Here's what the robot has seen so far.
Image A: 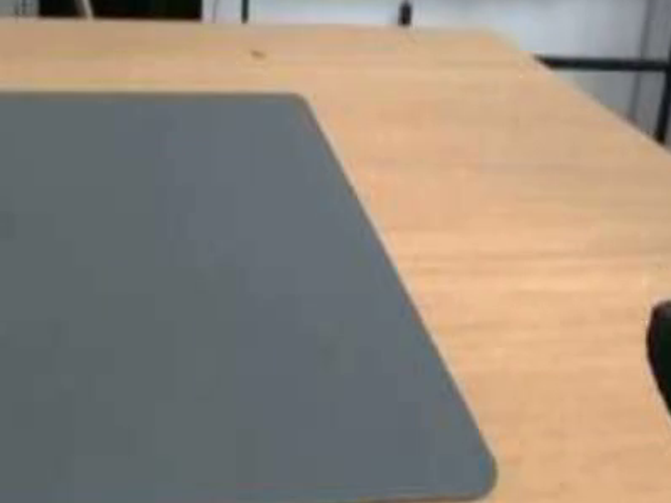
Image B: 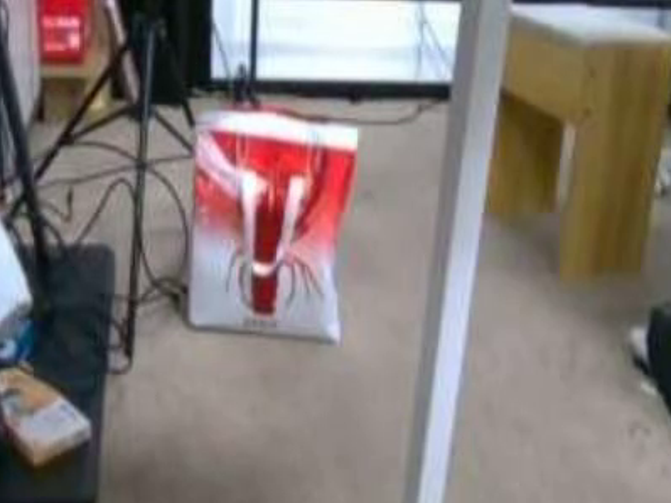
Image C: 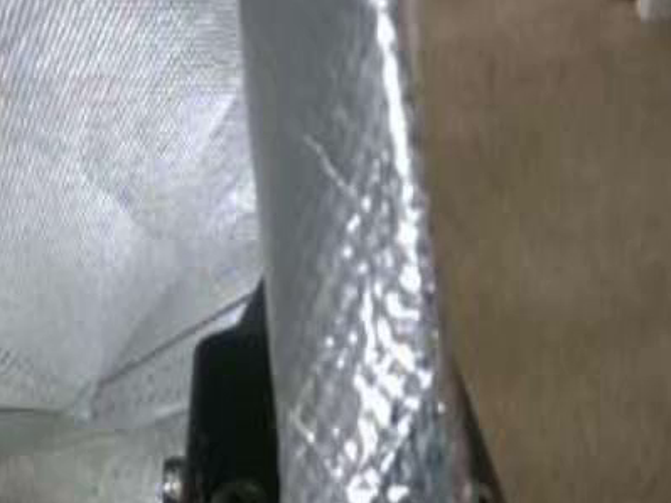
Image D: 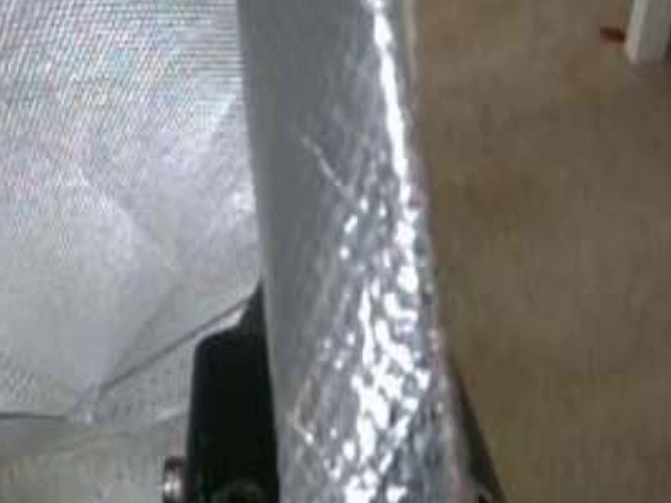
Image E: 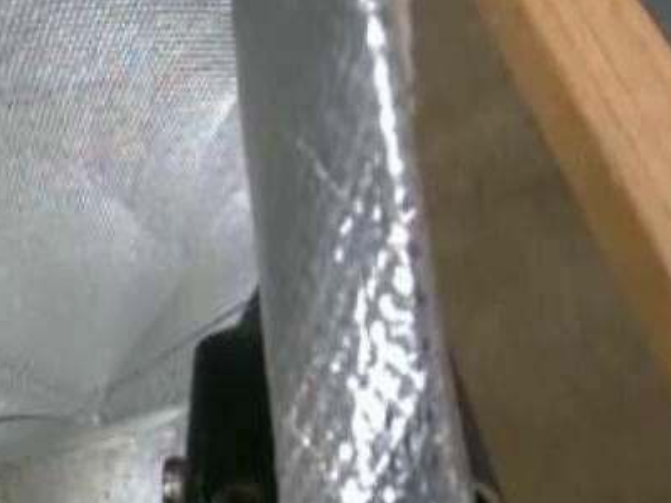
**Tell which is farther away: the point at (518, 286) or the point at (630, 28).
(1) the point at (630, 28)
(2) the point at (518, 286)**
(2) the point at (518, 286)

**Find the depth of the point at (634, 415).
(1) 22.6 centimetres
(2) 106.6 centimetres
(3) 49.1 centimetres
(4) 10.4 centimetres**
(2) 106.6 centimetres

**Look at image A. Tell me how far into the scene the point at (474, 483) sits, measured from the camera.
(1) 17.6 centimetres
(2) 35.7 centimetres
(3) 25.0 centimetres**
(3) 25.0 centimetres

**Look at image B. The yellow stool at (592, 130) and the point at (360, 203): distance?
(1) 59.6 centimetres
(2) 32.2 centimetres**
(1) 59.6 centimetres

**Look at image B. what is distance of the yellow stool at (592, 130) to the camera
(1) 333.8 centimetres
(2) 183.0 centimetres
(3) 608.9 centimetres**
(2) 183.0 centimetres

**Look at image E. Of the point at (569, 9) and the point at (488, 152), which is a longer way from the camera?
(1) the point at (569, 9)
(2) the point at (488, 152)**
(2) the point at (488, 152)

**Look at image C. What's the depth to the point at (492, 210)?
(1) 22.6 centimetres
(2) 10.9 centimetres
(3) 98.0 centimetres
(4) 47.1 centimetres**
(3) 98.0 centimetres

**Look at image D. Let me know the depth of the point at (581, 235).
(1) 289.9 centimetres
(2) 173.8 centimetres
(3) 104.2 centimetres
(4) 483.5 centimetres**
(3) 104.2 centimetres

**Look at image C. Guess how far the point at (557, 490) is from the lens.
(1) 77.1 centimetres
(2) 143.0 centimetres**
(1) 77.1 centimetres

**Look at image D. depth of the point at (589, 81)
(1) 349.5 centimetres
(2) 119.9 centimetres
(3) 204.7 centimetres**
(2) 119.9 centimetres

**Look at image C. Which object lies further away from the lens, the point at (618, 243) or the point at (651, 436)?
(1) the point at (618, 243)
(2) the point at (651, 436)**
(1) the point at (618, 243)

